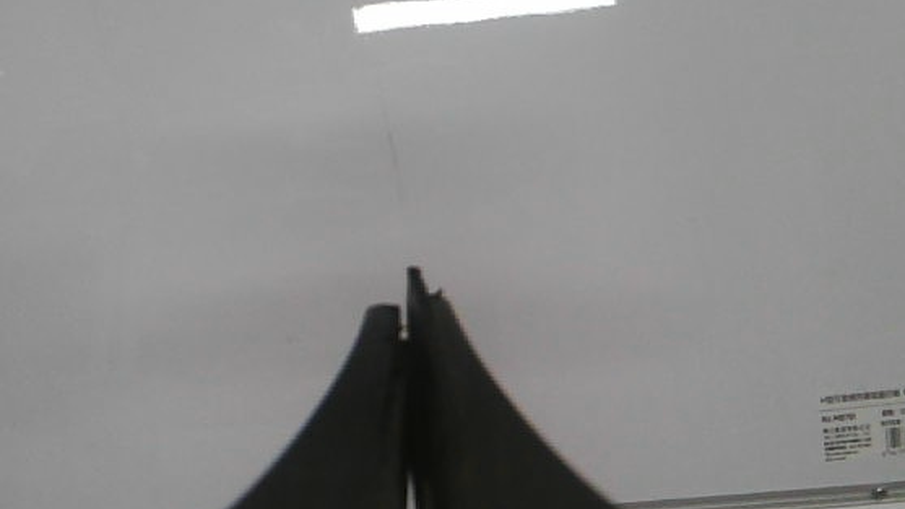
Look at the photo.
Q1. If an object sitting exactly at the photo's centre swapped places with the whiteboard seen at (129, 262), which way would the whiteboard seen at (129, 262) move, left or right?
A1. Right.

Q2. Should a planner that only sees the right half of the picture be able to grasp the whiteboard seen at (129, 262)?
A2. No.

